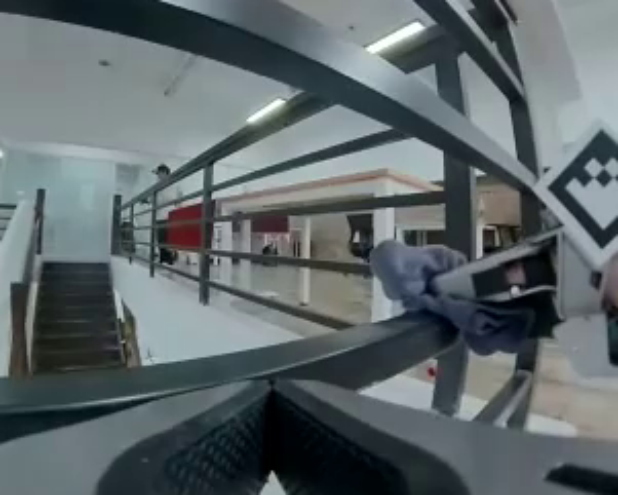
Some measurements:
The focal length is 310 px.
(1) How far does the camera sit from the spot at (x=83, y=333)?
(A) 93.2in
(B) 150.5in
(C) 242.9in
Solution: (B)
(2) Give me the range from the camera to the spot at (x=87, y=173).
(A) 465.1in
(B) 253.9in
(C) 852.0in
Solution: (B)
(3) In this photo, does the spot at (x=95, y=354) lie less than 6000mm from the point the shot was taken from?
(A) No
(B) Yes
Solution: (B)
